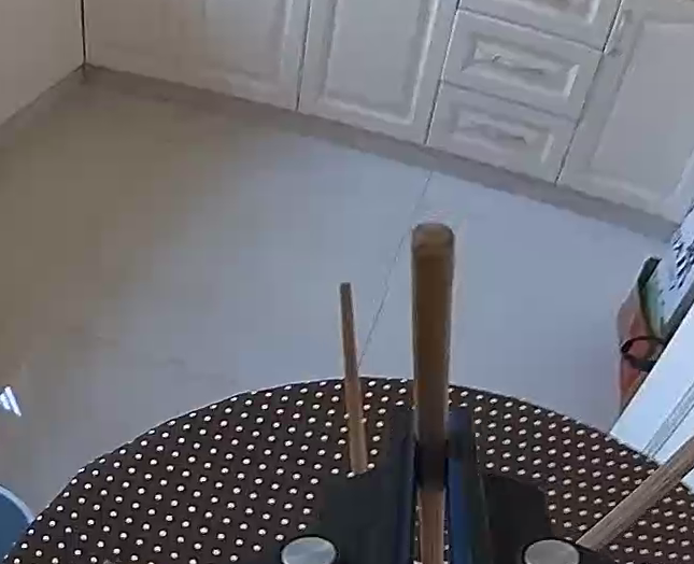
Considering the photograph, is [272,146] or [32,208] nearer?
[32,208]

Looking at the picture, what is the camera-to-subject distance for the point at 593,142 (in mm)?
1711

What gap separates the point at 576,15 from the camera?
1499mm

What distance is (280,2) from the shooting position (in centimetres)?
173.3

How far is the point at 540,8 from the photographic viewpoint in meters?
1.521

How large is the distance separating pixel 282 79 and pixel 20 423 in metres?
1.222

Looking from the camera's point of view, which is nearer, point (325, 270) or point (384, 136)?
point (325, 270)

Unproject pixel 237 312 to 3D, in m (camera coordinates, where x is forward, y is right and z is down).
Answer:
(1.430, -0.239, 0.066)

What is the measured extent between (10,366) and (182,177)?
0.731 metres

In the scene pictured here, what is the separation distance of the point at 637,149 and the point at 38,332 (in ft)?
5.166

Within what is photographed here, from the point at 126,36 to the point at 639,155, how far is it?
160.7 centimetres

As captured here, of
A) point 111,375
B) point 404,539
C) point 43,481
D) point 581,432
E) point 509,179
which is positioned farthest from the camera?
point 509,179

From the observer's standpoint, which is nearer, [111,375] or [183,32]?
[111,375]

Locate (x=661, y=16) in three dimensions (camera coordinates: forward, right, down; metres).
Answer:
(1.423, 0.768, -0.664)

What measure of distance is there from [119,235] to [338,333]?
1.955 ft

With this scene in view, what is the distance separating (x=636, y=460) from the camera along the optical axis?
1.490 feet

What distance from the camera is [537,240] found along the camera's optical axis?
1739 mm

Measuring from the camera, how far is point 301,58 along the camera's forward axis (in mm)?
1829

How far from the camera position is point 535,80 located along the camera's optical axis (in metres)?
1.652

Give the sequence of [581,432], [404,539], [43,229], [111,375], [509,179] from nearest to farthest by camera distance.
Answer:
[404,539]
[581,432]
[111,375]
[43,229]
[509,179]

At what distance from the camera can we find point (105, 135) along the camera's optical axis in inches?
73.00

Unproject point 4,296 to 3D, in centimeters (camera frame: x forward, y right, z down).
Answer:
(136.1, -77.9, 3.8)

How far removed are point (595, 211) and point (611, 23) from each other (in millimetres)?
581
